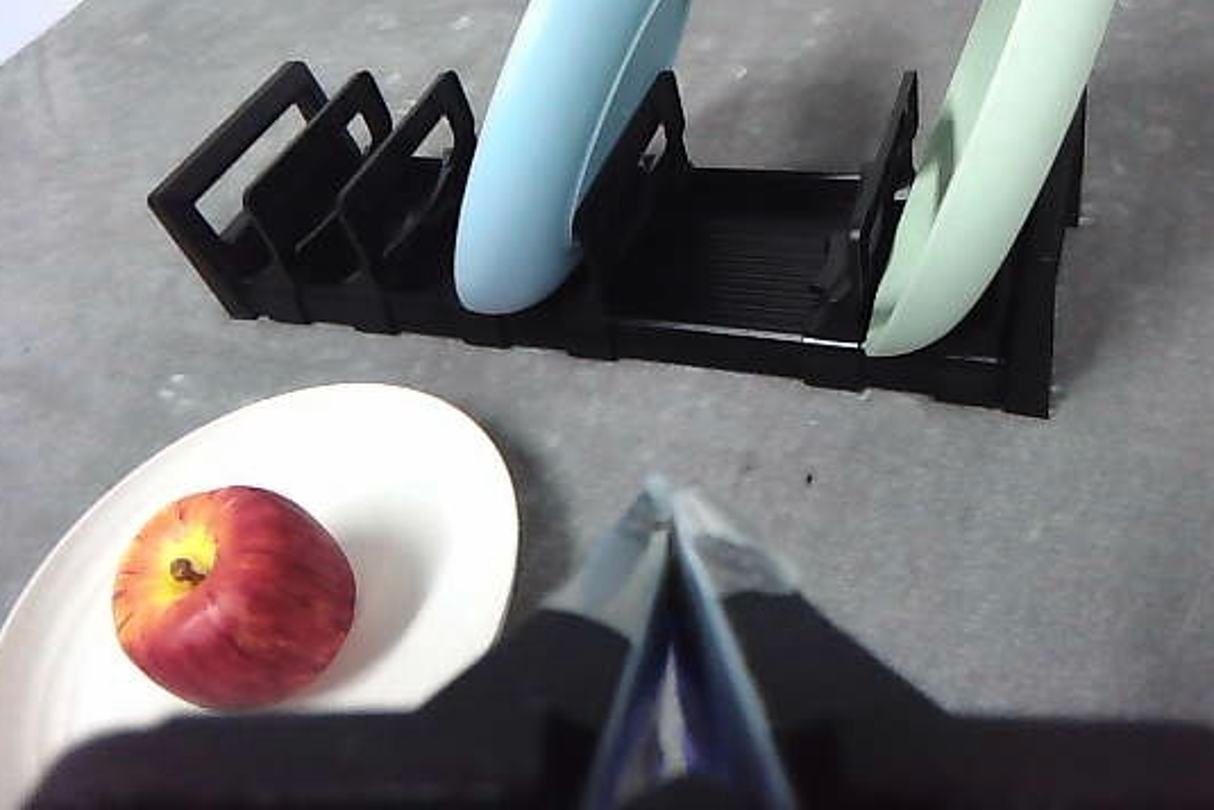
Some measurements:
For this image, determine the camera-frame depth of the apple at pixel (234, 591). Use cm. around 31.7 cm
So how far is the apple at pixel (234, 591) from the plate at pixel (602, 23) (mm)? around 212 mm
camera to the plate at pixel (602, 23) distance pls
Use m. around 0.330 m
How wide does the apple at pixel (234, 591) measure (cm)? around 7.6 cm
